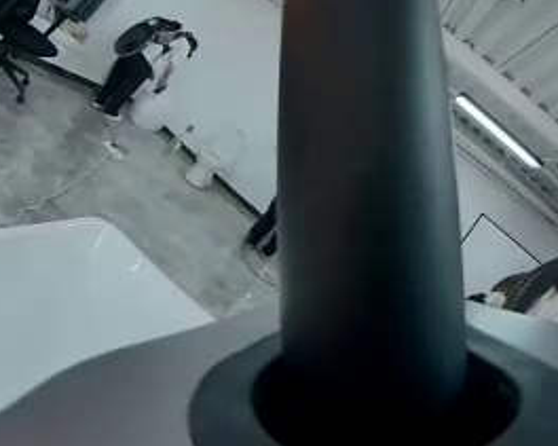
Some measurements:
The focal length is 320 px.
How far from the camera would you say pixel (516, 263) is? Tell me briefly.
In camera coordinates, pixel (516, 263) has a depth of 2.54 m.
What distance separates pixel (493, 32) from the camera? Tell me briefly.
The distance from the camera to pixel (493, 32) is 1.82 m.
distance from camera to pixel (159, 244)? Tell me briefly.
Pixel (159, 244) is at a depth of 2.44 m.
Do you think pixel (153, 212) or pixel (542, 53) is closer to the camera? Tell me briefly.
Between pixel (153, 212) and pixel (542, 53), the lens is nearest to pixel (542, 53).
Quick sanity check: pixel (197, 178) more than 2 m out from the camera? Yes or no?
Yes
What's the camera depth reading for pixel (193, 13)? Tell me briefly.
In camera coordinates, pixel (193, 13) has a depth of 3.86 m.
